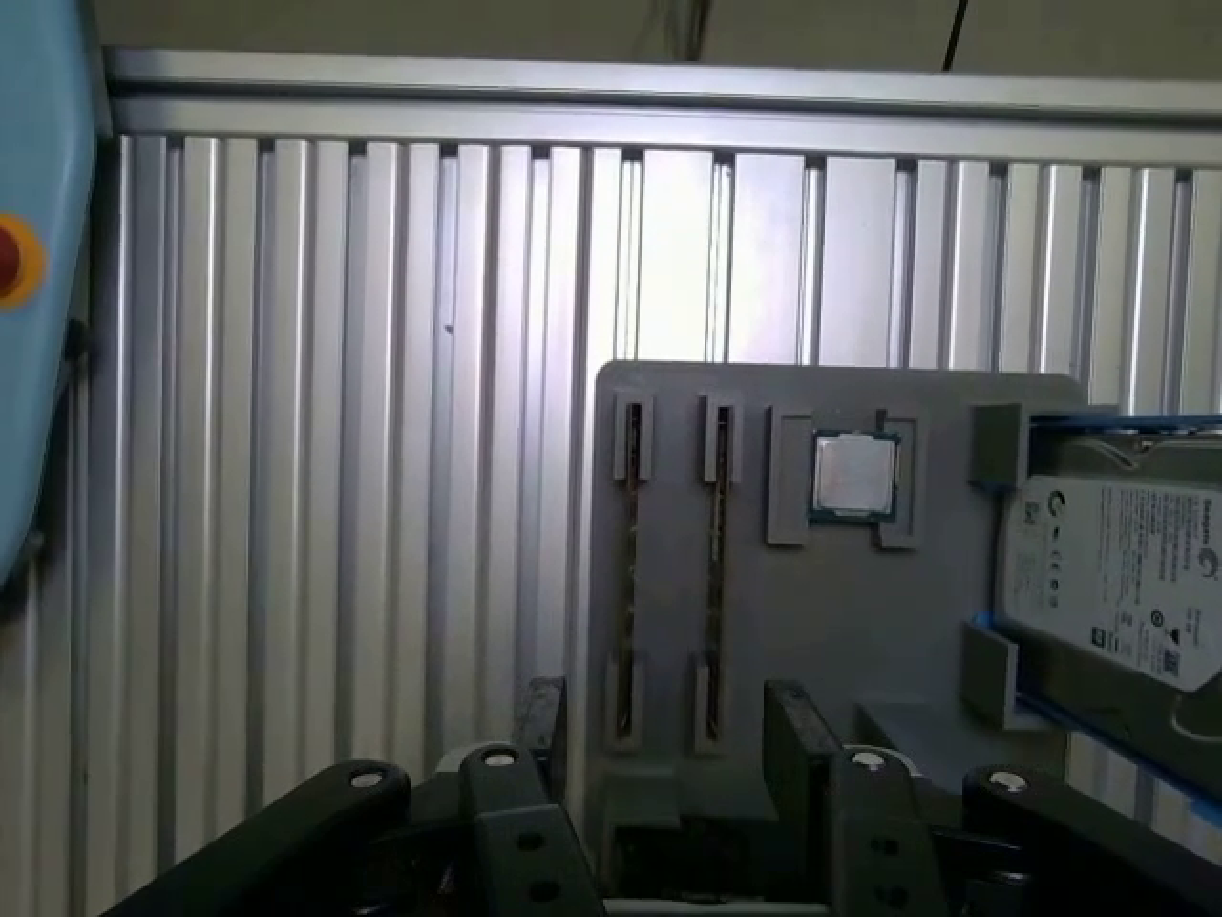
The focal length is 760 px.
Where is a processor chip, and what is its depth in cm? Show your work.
Location: (854, 463)
Opposite edges: (852, 520), (856, 432)
Apparent size = √((856 - 852)² + (520 - 432)²) = 88 px
Real size ≈ 3.6 cm
Depth = focal length · real size / apparent size = 760 · 3.6 / 88 = 31.1 cm
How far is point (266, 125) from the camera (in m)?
0.32
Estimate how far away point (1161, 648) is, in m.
0.22
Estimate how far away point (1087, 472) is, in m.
0.26
